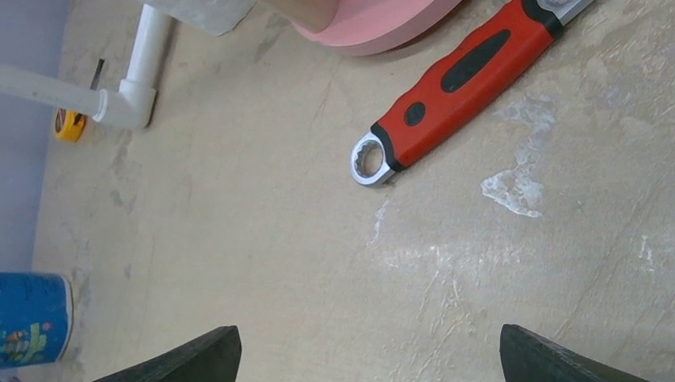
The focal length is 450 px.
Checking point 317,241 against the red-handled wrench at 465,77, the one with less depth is the red-handled wrench at 465,77.
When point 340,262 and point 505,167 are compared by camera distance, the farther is point 340,262.
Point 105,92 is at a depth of 0.465 m.
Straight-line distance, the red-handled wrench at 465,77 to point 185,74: 0.325 m.
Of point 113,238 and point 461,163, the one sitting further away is point 113,238.
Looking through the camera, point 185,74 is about 0.461 m away.
